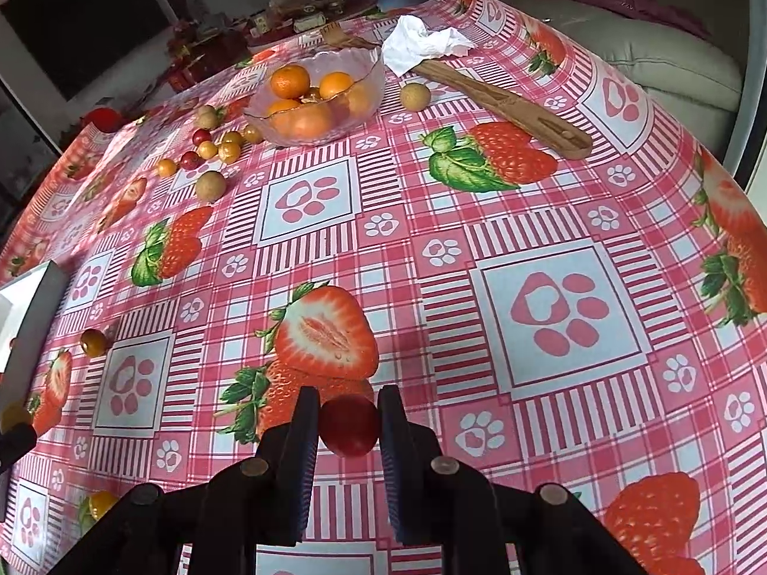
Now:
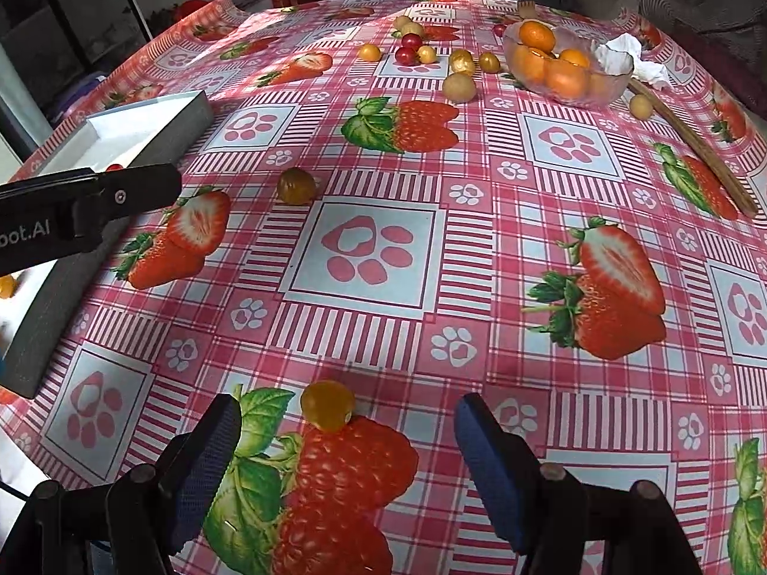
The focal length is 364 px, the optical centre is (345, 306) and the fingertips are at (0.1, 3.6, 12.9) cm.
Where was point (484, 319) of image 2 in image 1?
[187, 430]
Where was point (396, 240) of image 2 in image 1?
[145, 373]
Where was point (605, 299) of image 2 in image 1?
[290, 383]
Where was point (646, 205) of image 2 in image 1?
[382, 233]
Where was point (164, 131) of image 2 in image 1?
[30, 308]
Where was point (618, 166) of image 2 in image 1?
[357, 196]
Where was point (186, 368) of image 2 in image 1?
[60, 488]
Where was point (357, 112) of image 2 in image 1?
[144, 245]
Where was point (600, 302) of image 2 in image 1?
[285, 388]
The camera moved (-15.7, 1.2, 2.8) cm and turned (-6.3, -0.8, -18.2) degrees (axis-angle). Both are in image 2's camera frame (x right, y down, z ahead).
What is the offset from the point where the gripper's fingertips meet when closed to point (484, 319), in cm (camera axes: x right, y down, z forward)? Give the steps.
Match in image 1: (187, 430)
Lens distortion: too large to triangulate
Depth ~ 15.2 cm
Right of the camera ~ 6.1 cm
Down from the camera ~ 0.6 cm
Offset = (right, down, depth) - fingertips = (6.1, 0.6, 15.2) - (0.1, 3.6, 12.9) = (6.0, -3.0, 2.3) cm
Would closing now pinch that exact spot? no
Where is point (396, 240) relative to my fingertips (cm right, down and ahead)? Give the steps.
Match in image 1: (145, 373)
Lens distortion: too large to triangulate
Depth ~ 18.3 cm
Right of the camera = (x - centre x) * depth / focal length = (396 - 345) * 18.3 / 364 = 2.6 cm
Down from the camera = (y - centre y) * depth / focal length = (240 - 306) * 18.3 / 364 = -3.3 cm
Offset = (right, down, depth) - fingertips = (2.6, -3.3, 18.3) - (0.1, 3.6, 12.9) = (2.5, -6.9, 5.4) cm
Would closing now pinch that exact spot? no
